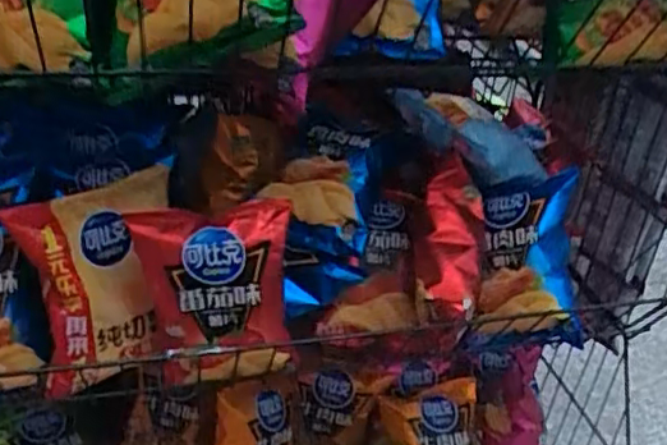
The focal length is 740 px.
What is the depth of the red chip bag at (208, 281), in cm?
69.7
